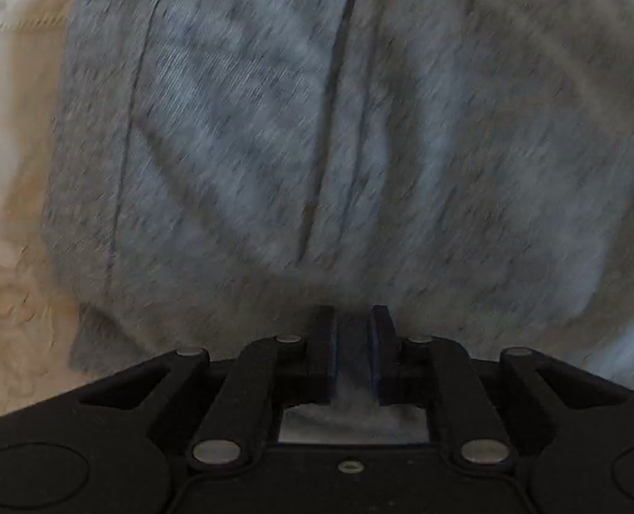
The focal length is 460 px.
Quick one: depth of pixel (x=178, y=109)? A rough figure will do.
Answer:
15 cm
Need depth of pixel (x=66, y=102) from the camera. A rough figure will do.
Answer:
15 cm
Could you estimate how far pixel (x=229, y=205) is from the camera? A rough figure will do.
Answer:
15 cm
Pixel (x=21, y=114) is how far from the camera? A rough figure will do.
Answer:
19 cm
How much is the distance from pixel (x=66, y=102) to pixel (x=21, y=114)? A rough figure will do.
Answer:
8 cm
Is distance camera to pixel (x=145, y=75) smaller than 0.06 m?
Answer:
No
